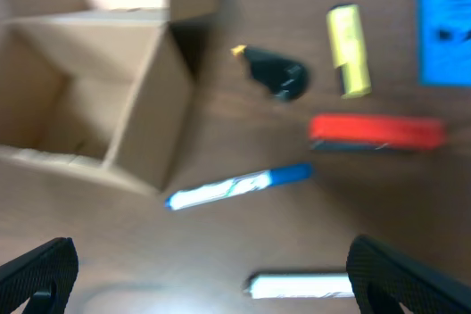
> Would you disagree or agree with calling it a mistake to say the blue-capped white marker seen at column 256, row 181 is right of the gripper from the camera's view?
Disagree
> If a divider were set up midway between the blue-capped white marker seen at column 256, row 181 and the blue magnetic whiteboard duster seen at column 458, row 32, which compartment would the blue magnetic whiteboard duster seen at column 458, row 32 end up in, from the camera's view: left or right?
Right
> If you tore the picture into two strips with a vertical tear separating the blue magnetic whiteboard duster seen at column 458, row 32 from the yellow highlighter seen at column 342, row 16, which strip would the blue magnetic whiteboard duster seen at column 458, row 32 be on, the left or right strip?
Right
